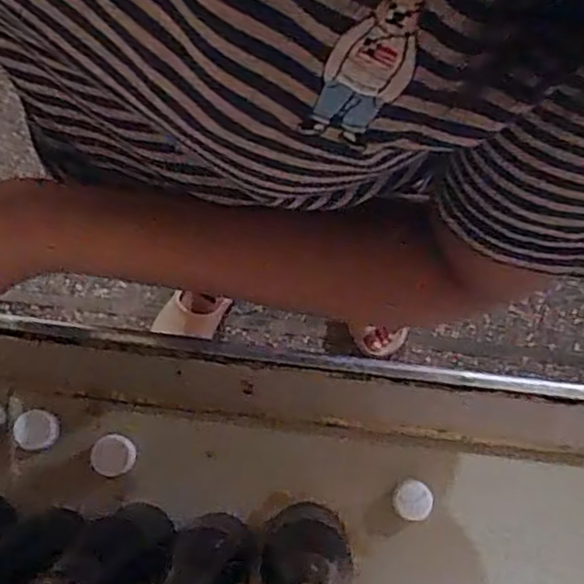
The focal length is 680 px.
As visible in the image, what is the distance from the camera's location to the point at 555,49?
19.1 cm

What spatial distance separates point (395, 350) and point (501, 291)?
101.6 cm

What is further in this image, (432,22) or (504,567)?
(504,567)

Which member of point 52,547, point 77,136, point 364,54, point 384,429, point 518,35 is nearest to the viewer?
point 518,35

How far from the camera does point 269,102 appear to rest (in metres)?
0.234

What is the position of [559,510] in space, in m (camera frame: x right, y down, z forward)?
(0.213, 0.174, 0.548)

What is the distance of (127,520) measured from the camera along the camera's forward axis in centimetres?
49.1

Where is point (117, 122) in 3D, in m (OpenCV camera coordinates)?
(-0.084, -0.082, 0.328)

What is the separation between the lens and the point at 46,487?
1.784 feet

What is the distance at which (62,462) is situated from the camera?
0.550 m

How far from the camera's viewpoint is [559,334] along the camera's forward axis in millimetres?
1372

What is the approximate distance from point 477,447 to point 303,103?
0.401 metres

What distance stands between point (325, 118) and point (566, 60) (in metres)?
0.078

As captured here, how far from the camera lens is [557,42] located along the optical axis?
0.189m

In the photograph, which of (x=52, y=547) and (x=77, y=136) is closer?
(x=77, y=136)

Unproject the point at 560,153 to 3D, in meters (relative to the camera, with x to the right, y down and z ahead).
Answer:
(0.101, -0.052, 0.255)

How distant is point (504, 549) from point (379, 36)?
0.451m

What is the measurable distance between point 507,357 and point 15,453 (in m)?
1.057

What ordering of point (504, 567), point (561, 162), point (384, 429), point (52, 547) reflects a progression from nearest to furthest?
point (561, 162) → point (52, 547) → point (504, 567) → point (384, 429)

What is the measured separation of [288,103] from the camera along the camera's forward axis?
0.232 metres

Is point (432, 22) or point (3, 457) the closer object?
point (432, 22)

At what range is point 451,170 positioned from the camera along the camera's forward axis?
0.312m

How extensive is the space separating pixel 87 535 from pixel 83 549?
0.011 meters
